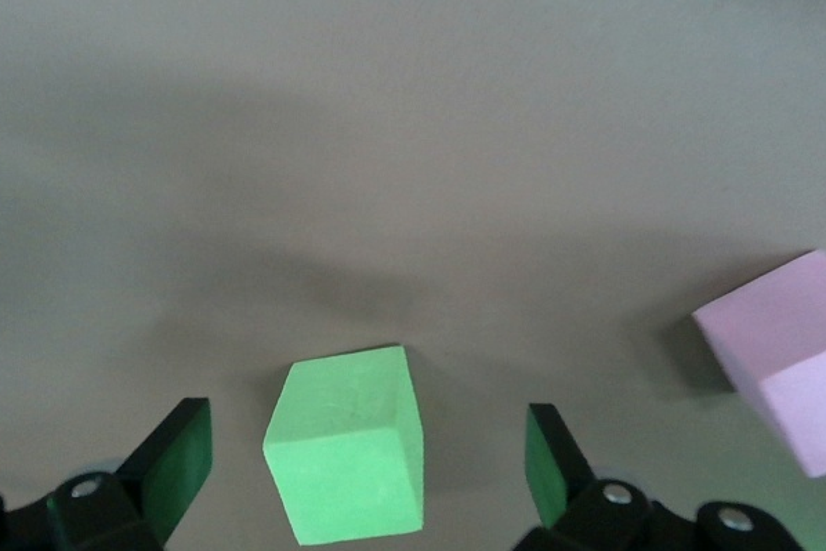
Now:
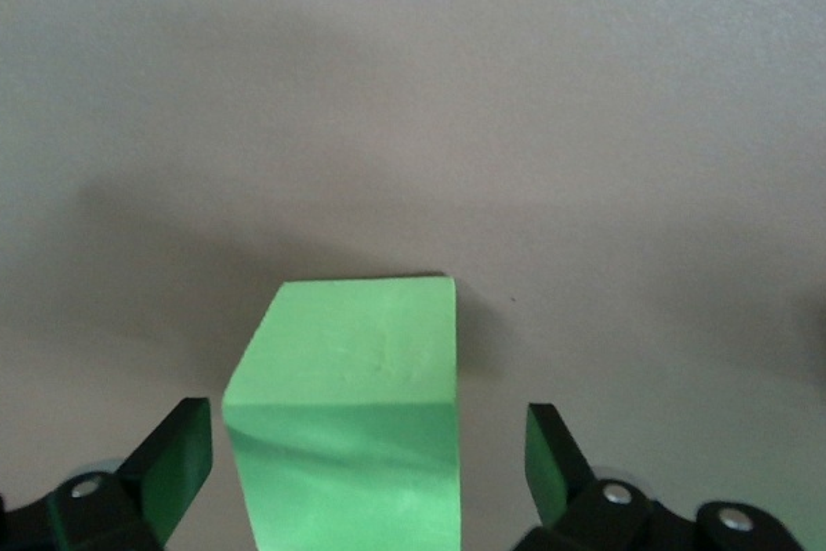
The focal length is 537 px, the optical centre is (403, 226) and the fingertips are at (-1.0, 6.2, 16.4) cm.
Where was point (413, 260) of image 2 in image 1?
[375, 337]
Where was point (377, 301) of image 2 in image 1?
[353, 368]
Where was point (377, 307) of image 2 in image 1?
[353, 372]
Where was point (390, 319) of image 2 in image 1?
[361, 380]
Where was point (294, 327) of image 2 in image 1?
[301, 396]
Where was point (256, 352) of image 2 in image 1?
[279, 412]
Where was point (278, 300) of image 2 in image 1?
[290, 376]
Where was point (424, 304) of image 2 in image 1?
[384, 367]
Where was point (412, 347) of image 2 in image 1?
[374, 397]
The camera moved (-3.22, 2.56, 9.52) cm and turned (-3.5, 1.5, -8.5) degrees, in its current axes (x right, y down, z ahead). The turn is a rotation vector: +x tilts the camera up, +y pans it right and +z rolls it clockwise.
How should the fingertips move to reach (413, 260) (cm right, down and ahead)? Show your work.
Match in image 1: (375, 337)
Lens distortion: small
With the camera's turn undone = (375, 337) rotated by (3.5, -1.5, 8.5) degrees = (348, 297)
Disparity in x = 348 - 413 = -65 px
Pixels from centre = 348 - 403 = -55 px
Depth = (focal length * move right - pixels from centre * move ahead) / disparity = (537 * (-3.22) - (-55) * 9.52) / (-65) = (-1729.14 - (-523.6)) / (-65) = -1205.54 / (-65) = 18.5 cm
Right of the camera = (x - centre x) * depth / focal length = (413 - 403) * 18.5 / 537 = 0.3 cm
Down from the camera = (y - centre y) * depth / focal length = (260 - 226) * 18.5 / 537 = 1.2 cm
From the fingertips = (right, down, depth) - fingertips = (0.3, 1.2, 18.5) - (-1.0, 6.2, 16.4) = (1.3, -5.0, 2.1) cm
If I closed now, would that point be between the fingertips? no
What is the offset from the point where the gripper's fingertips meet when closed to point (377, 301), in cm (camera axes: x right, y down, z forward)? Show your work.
Match in image 1: (353, 368)
Lens distortion: small
With the camera's turn undone = (353, 368) rotated by (3.5, -1.5, 8.5) degrees = (322, 324)
Disparity in x = 322 - 377 = -55 px
Pixels from centre = 322 - 403 = -81 px
Depth = (focal length * move right - pixels from centre * move ahead) / disparity = (537 * (-3.22) - (-81) * 9.52) / (-55) = (-1729.14 - (-771.12)) / (-55) = -958.02 / (-55) = 17.4 cm
Right of the camera = (x - centre x) * depth / focal length = (377 - 403) * 17.4 / 537 = -0.8 cm
Down from the camera = (y - centre y) * depth / focal length = (301 - 226) * 17.4 / 537 = 2.4 cm
From the fingertips = (right, down, depth) - fingertips = (-0.8, 2.4, 17.4) - (-1.0, 6.2, 16.4) = (0.2, -3.8, 1.0) cm
If I closed now, would that point be between the fingertips? no
